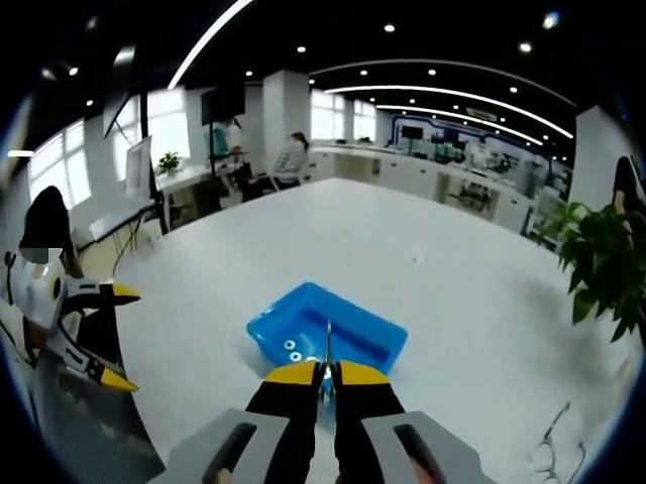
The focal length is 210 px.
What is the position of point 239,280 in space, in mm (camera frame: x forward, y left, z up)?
(397, 169, -43)

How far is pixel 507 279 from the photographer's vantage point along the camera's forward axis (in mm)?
393

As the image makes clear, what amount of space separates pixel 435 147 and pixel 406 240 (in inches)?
204.53

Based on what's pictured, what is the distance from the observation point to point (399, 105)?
480.1cm

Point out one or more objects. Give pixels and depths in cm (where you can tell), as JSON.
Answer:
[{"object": "thin metal tweezers", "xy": [328, 345]}, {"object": "container", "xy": [352, 338], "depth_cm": 28.6}, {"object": "potted plant", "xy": [600, 256]}]

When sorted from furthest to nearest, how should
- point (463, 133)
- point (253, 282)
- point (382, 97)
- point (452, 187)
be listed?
point (382, 97) → point (463, 133) → point (452, 187) → point (253, 282)

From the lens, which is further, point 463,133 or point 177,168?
point 463,133

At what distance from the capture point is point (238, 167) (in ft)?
6.645

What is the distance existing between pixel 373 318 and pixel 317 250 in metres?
0.267

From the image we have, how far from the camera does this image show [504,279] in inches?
15.56

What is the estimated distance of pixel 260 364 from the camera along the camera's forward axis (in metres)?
0.251

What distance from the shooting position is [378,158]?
251.5 centimetres

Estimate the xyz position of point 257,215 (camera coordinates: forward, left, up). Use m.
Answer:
(0.685, 0.227, 0.147)

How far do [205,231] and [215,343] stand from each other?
1.433 feet

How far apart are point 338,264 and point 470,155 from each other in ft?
17.331

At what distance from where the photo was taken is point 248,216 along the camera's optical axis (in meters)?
0.678

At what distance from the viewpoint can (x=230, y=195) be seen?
2135mm

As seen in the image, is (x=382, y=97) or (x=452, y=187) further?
(x=382, y=97)
